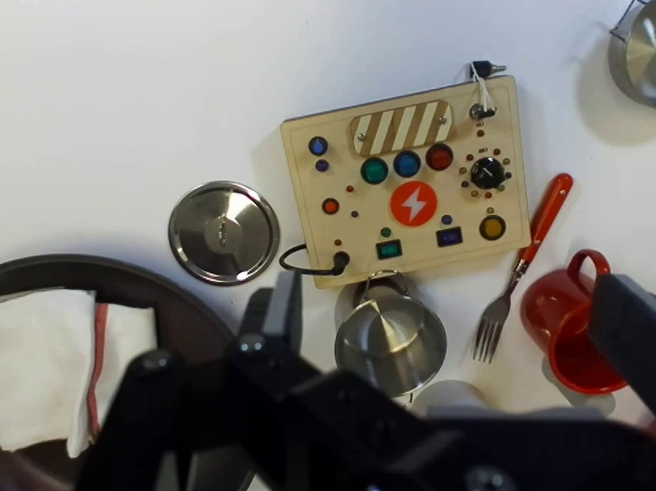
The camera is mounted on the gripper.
range to the red-orange button at column 330, row 205 ... 444 millimeters
range the red-orange button at column 330, row 205 to the metal lid at column 224, row 230 ... 106 millimeters
the metal lid at column 224, row 230 grasp width ... 100 millimeters
